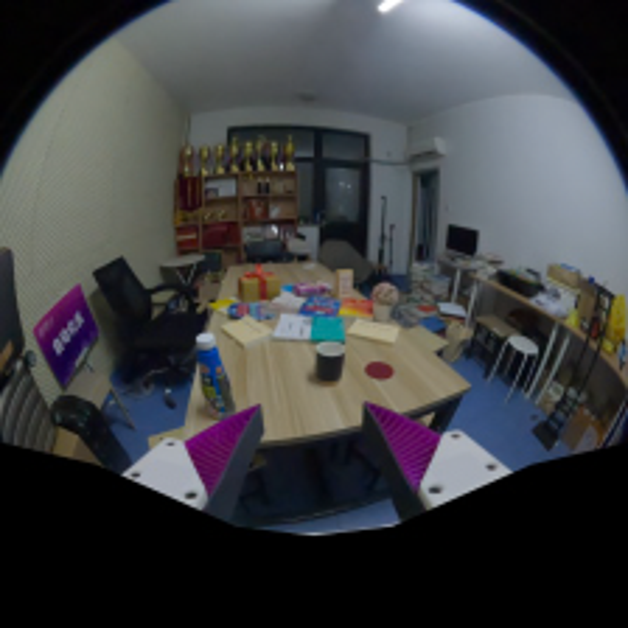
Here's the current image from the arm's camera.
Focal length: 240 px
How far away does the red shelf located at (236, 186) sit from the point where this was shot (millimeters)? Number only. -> 3120
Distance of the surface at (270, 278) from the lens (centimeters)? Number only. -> 123.8
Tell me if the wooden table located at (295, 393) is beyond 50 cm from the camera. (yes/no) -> Yes
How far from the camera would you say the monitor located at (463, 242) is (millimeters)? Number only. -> 2669
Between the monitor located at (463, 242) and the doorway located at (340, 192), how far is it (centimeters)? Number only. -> 213.9
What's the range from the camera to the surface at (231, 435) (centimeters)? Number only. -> 10.7
